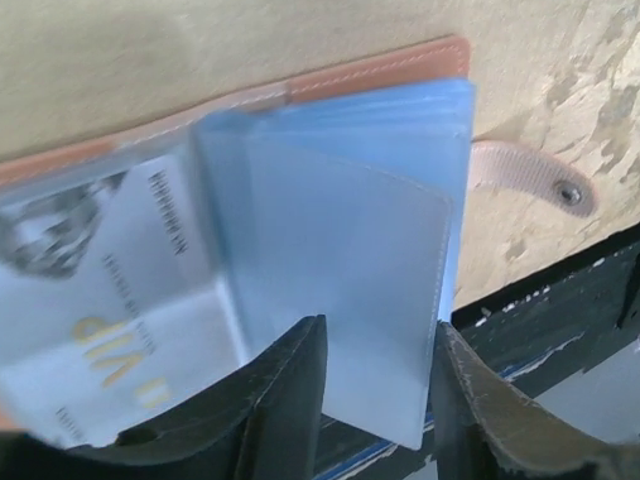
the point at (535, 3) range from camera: 16.3 centimetres
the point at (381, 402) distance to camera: 16.5 centimetres
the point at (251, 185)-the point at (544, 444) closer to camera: the point at (544, 444)
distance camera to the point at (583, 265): 28.6 centimetres
